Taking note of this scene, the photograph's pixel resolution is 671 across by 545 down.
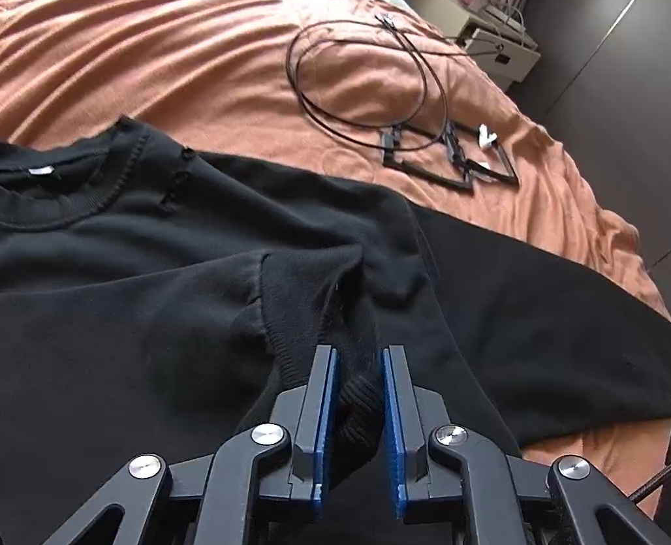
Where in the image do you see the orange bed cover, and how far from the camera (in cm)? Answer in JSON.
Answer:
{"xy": [94, 60], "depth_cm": 30.0}

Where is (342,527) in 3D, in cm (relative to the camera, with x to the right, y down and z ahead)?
(0.2, 12.8, 17.3)

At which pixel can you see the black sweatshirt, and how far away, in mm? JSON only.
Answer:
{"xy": [94, 321], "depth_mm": 200}

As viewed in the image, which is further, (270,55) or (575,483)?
(270,55)

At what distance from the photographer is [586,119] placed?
1.133m

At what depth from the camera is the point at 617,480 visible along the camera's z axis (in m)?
0.262

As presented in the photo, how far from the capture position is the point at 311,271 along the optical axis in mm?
258

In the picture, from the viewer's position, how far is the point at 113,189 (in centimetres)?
26.2

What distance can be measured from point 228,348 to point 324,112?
288mm

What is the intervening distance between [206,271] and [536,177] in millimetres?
441

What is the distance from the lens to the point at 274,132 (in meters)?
0.362

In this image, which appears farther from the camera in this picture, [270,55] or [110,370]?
[270,55]

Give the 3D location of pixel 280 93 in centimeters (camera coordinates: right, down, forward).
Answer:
(-5.8, -18.5, 38.5)

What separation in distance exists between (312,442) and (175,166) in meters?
0.261

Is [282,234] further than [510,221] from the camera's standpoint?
No

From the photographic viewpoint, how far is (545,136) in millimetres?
556

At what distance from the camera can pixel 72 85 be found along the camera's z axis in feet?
0.922

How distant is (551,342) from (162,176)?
350mm

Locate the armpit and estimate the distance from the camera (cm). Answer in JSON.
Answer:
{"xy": [387, 269], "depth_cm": 30.5}

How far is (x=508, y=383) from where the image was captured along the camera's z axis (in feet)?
0.898
